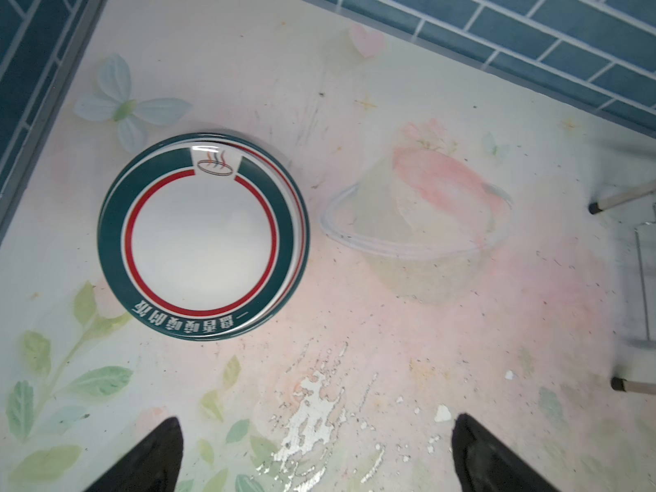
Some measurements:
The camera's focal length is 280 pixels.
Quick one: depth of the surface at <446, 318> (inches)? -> 13.1 inches
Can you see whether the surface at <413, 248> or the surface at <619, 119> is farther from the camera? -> the surface at <619, 119>
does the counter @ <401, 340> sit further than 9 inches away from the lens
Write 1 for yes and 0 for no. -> 1
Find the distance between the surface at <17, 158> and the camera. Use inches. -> 10.9 inches
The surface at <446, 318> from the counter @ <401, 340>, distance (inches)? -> 2.5 inches
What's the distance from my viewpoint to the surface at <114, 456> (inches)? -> 9.2 inches
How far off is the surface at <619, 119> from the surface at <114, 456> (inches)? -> 31.7 inches
